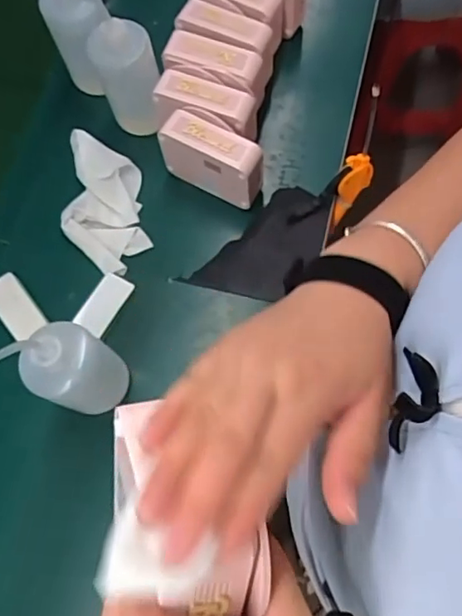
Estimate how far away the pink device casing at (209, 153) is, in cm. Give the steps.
Opposite edges: (158, 133), (261, 184)
True size ≈ 14.9 cm
Size in pixels = √((261 − 158)² + (184 − 133)²) = 115 px
Focal length ≈ 560 px
Distance from the camera = focal length × true size ÷ size in pixels = 560 × 14.9 ÷ 115 = 72.6 cm
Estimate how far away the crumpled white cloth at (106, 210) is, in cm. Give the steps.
Opposite edges: (81, 129), (105, 274)
True size ≈ 19.5 cm
Size in pixels = √((105 − 81)² + (274 − 129)²) = 147 px
Distance from the camera = focal length × true size ÷ size in pixels = 560 × 19.5 ÷ 147 = 74.3 cm
